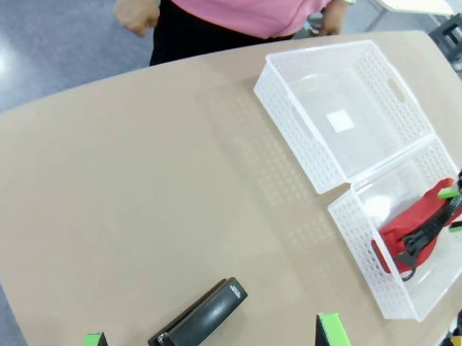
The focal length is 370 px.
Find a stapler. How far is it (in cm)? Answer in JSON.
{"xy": [198, 319], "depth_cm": 37.8}
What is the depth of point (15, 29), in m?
1.54
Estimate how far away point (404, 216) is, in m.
0.51
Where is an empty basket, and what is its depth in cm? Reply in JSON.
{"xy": [337, 108], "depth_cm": 59.5}
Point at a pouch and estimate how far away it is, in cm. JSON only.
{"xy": [414, 233], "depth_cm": 45.0}
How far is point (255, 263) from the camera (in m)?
0.47
